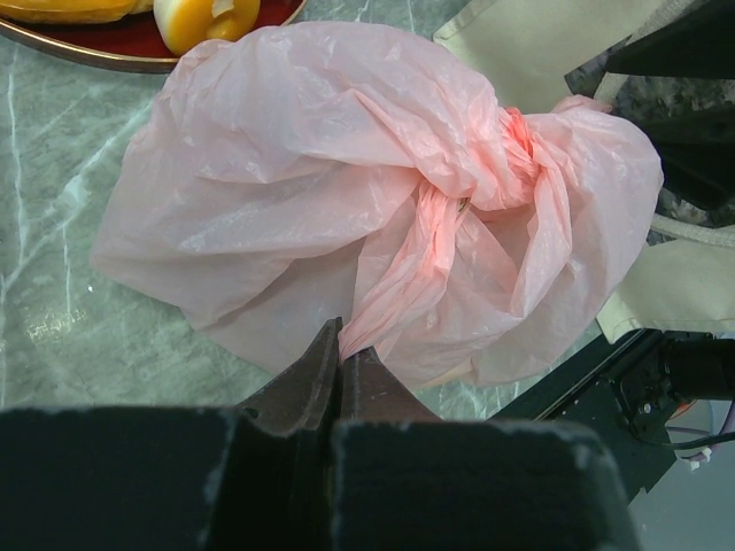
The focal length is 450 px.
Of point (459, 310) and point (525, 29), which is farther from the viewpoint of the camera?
point (525, 29)

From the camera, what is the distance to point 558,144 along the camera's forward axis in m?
0.180

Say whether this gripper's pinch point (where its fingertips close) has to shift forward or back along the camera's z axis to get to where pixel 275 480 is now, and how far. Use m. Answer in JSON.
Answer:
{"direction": "back", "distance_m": 0.100}

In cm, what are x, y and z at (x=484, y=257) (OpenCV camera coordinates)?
(4.7, -0.8, 17.8)

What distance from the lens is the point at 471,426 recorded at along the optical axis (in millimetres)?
33

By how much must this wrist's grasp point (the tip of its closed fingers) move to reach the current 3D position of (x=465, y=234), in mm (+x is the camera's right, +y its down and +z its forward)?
(45, -35, 27)

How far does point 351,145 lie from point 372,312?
60 mm

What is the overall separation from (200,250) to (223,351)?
117mm

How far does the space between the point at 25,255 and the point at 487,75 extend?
393 millimetres

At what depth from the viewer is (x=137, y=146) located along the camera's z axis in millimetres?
207

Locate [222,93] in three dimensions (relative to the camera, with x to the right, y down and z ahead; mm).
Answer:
(-54, -70, 169)

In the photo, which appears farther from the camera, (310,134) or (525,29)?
(525,29)

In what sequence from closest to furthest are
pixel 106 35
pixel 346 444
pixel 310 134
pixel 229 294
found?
pixel 346 444 → pixel 310 134 → pixel 229 294 → pixel 106 35

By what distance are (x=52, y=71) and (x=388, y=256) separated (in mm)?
247

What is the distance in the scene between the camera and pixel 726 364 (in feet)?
1.416

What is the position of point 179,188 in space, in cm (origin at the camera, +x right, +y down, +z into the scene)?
(-7.5, -3.6, 18.1)

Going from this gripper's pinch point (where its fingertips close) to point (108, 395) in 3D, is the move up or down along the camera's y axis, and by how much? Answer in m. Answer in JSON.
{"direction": "down", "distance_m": 0.048}

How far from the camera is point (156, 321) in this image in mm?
270

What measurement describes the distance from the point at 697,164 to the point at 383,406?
23.4 cm

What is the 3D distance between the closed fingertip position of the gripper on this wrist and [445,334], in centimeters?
4.5

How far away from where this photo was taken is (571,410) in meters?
0.418

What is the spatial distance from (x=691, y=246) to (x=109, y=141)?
1.467 ft

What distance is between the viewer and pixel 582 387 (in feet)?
1.424

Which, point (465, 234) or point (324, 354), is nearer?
point (324, 354)

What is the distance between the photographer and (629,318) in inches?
18.20

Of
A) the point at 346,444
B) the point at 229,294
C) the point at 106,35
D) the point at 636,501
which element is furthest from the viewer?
the point at 636,501

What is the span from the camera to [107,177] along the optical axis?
27.1cm
